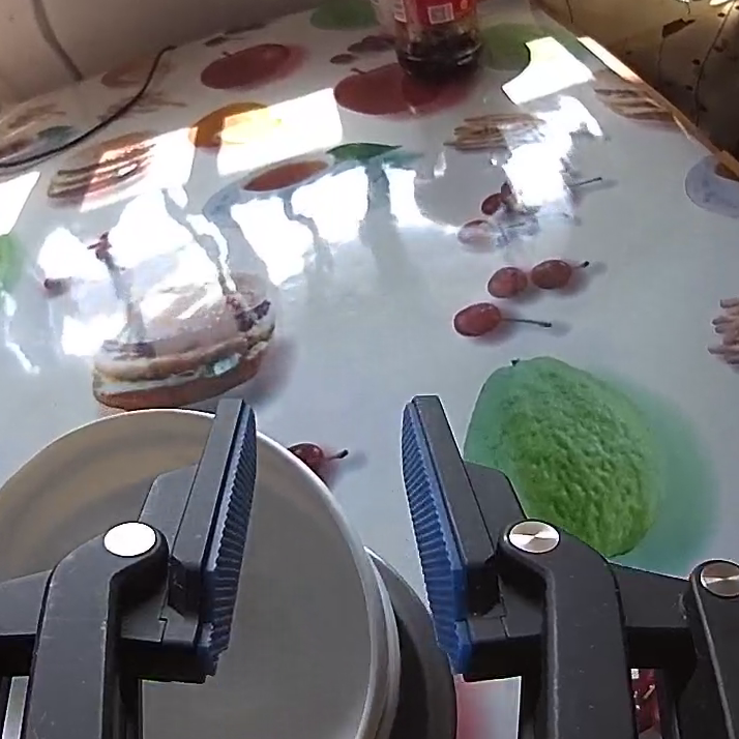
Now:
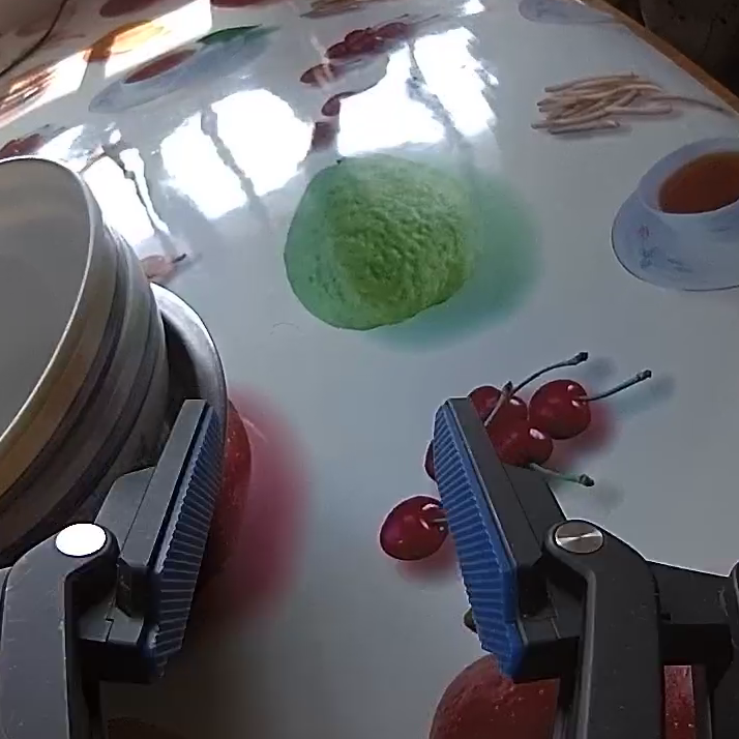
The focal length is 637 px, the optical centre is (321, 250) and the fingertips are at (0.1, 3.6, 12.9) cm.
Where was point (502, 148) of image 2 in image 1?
[675, 367]
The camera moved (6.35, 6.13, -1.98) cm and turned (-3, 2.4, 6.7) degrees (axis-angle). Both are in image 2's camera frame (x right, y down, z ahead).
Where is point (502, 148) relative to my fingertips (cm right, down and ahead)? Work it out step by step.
In image 1: (675, 367)
Lens distortion: too large to triangulate
Depth ≈ 24.5 cm
Right of the camera ≈ 7.2 cm
Down from the camera ≈ -4.1 cm
From the fingertips = (right, down, depth) − fingertips = (7.2, -4.1, 24.5) − (0.1, 3.6, 12.9) = (7.1, -7.7, 11.6) cm
Would closing now pinch that exact spot? no
